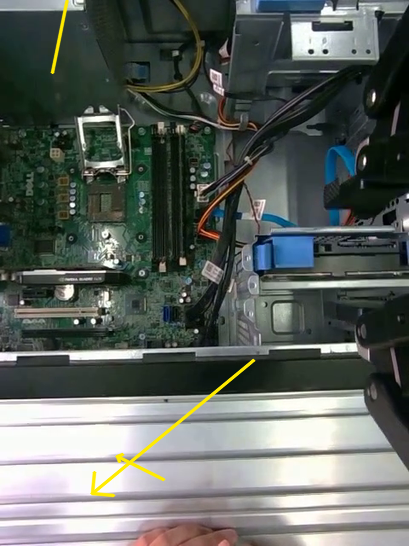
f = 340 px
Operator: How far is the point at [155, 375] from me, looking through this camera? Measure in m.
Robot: 0.198m
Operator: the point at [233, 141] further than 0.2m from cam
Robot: Yes
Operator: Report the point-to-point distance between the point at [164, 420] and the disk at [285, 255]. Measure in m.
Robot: 0.244m
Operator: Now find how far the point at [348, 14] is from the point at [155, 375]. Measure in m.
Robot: 0.274m
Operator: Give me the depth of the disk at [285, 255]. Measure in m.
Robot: 0.221m
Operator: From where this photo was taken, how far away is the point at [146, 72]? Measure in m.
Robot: 0.387m
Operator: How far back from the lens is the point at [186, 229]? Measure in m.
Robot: 0.358m
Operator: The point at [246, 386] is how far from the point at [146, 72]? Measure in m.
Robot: 0.366m
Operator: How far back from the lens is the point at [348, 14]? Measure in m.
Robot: 0.232m
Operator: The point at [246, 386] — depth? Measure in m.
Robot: 0.197m
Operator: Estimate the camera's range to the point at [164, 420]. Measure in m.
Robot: 0.366m
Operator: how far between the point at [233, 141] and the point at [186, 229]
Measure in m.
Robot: 0.117m
